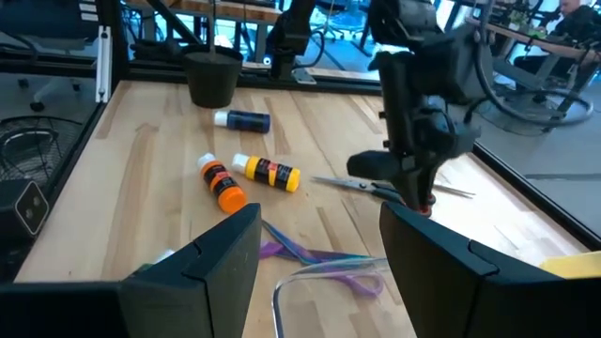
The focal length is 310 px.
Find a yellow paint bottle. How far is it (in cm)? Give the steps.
Position in the image: (266, 172)
Opposite edges: (233, 161), (298, 182)
Size in the image = sqrt((298 - 233)^2 + (182 - 161)^2) = 68 px
True size ≈ 10.3 cm
Depth = focal length * true size / size in the image = 310 * 10.3 / 68 = 47.0 cm
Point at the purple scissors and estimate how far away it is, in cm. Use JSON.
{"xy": [285, 249], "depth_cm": 35.9}
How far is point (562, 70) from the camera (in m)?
2.93
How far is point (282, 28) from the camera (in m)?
0.66
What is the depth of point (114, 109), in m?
0.55
